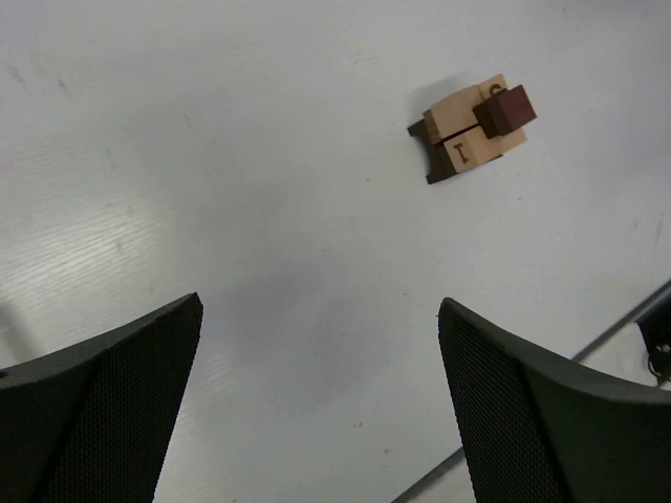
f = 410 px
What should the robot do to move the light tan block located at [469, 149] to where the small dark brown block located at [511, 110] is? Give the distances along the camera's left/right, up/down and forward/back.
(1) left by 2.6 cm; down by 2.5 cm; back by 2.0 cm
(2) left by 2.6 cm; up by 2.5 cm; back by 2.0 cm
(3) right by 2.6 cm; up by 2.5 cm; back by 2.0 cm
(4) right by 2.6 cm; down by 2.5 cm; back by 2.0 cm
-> (3)
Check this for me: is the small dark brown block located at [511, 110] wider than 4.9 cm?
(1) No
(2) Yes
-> (1)
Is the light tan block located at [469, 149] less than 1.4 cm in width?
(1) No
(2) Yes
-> (1)
